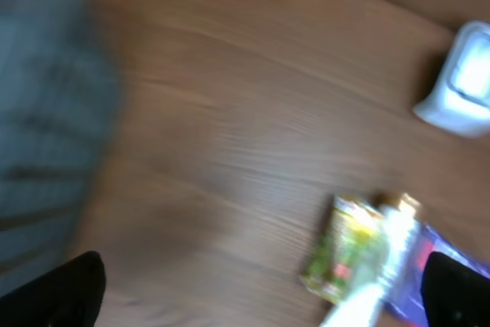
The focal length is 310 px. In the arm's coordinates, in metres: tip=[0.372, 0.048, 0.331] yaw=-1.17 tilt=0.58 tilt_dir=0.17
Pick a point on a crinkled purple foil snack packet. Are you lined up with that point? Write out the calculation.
Crinkled purple foil snack packet: pixel (404, 301)
Going straight down, the gripper lands at: (220, 209)
Offset right in the picture ≈ 0.238 m
Offset up in the picture ≈ -0.114 m
Picture right, in the arm's axes = (cos(yaw), sin(yaw)) = (cos(-1.17), sin(-1.17)) = (0.390, -0.921)
Picture up, in the arm's axes = (-sin(yaw), cos(yaw)) = (0.921, 0.390)
Move = offset right × picture right + offset up × picture up = 0.238 × (0.390, -0.921) + (-0.114) × (0.921, 0.390) = (-0.012, -0.264) m
New position = tip + move = (0.372, 0.048) + (-0.012, -0.264) = (0.360, -0.216) m
Length of the move = √((-0.012)² + (-0.264)²) = 0.264 m
Lined up (within 0.02 m)? 0.264 ≥ 0.02, so no
